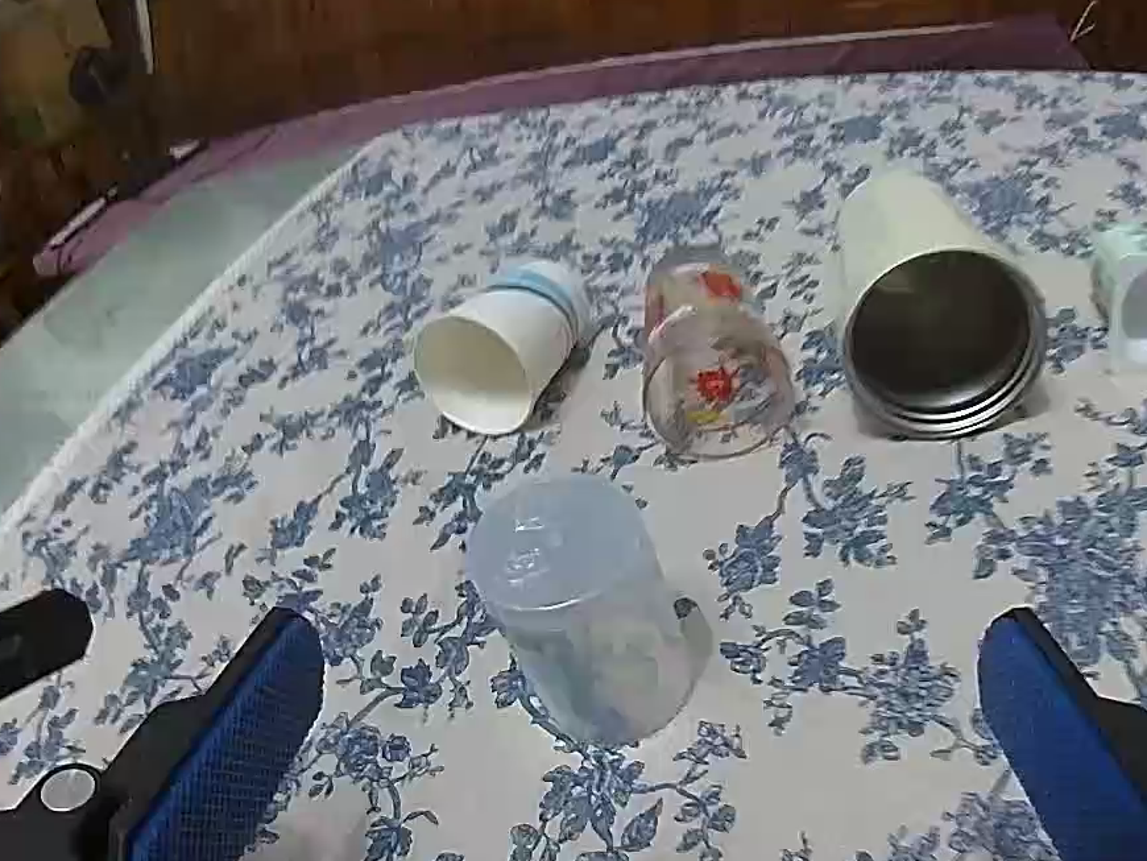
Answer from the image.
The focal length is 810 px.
Query: What would a ruler say the white paper cup seen at [491, 357] is, lengthwise? In cm, please. Round it. Write numbers in words.
Result: ten centimetres
Query: Give me the range from the camera to the white paper cup seen at [491, 357]. In cm, please. Round it. Write numbers in words.
Result: thirty-nine centimetres
Query: For a two-finger grasp, how wide is the white paper cup seen at [491, 357]? In cm, please. Round it. Write numbers in words.
Result: six centimetres
